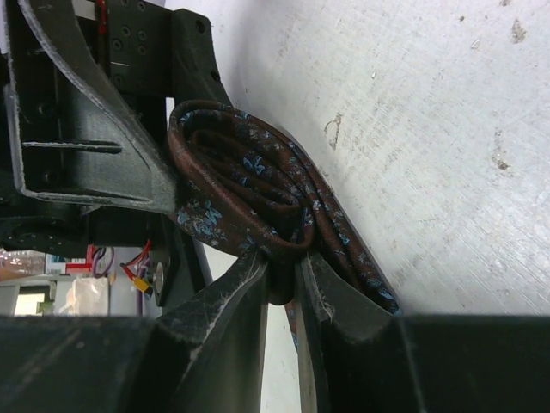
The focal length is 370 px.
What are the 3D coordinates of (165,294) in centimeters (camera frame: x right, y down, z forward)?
(-10.5, 8.5, 36.3)

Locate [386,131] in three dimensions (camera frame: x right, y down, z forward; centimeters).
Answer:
(3.8, -2.6, 12.5)

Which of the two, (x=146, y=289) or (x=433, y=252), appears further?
(x=146, y=289)

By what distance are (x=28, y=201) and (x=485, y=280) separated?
35.5 cm

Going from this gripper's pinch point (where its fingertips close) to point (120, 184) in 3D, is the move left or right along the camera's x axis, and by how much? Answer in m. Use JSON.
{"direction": "left", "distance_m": 0.066}

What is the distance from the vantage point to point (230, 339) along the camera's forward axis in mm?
67

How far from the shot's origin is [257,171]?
16.0cm

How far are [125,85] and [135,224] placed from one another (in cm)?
22.5

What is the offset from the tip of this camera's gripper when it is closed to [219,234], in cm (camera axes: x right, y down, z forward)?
(-2.5, -0.7, 0.0)

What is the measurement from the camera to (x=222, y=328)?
0.07 m

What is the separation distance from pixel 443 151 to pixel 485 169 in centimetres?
1.5

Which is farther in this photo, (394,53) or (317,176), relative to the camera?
(317,176)

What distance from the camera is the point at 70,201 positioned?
6.36 inches

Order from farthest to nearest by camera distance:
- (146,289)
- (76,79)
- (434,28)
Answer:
(146,289)
(76,79)
(434,28)

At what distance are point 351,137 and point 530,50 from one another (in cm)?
6.5

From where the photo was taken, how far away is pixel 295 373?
0.540 feet

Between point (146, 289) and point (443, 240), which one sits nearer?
point (443, 240)

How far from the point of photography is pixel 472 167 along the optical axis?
9.6cm

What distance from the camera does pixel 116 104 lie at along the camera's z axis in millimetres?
150

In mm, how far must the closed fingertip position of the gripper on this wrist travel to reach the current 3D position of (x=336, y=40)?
90

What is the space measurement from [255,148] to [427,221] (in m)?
0.09

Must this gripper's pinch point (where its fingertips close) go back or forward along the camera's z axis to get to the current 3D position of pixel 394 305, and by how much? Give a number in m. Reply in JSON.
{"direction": "back", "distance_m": 0.034}

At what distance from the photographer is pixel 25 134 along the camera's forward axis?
16.2 centimetres

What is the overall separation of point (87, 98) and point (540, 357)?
0.563 ft

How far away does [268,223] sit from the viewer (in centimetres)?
14.5

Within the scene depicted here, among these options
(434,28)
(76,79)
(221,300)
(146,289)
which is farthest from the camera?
(146,289)

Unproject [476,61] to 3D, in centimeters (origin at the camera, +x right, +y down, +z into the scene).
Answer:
(5.4, -3.9, 9.7)
